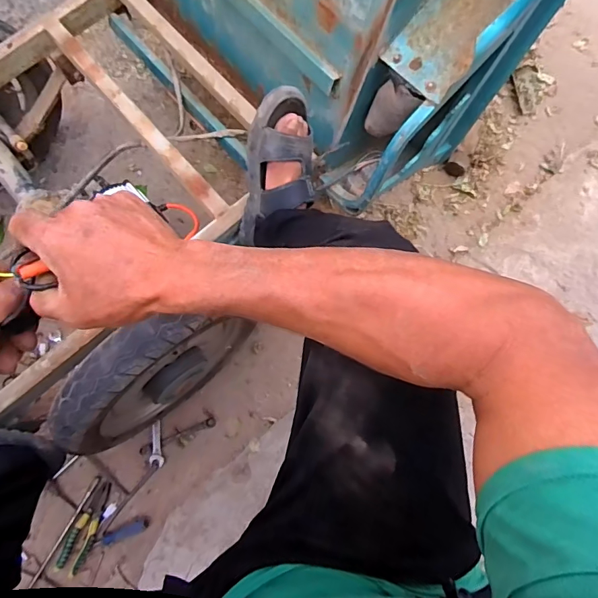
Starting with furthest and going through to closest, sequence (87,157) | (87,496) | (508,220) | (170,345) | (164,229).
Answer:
(87,157) → (508,220) → (87,496) → (170,345) → (164,229)

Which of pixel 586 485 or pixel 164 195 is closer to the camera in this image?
pixel 586 485

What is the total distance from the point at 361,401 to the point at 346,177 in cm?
57.0

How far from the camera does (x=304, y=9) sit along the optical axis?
68.9cm

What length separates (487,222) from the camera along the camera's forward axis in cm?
109.1

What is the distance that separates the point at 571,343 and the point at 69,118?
4.406 feet

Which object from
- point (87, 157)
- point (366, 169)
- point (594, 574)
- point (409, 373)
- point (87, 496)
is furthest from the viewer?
point (87, 157)

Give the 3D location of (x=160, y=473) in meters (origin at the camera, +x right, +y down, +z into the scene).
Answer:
(-0.310, 0.391, 0.980)

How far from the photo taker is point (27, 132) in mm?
1000

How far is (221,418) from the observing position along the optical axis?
1.014m

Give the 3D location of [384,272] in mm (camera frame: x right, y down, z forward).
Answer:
(53, -17, 272)

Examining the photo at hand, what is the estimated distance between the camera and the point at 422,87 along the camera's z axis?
63.5cm

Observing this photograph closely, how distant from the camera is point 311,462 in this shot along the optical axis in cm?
42.4

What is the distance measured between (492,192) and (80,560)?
126.9cm

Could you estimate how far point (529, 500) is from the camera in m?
0.203

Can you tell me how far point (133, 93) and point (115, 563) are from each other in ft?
3.861

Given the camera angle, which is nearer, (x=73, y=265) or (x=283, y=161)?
(x=73, y=265)

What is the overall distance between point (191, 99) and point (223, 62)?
0.120 meters

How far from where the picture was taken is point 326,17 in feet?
2.186

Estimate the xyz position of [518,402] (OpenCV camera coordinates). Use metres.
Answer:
(0.116, 0.054, 0.231)

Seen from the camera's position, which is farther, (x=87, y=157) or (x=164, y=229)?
(x=87, y=157)

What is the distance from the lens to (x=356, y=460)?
38.5cm

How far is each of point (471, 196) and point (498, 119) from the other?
241 millimetres
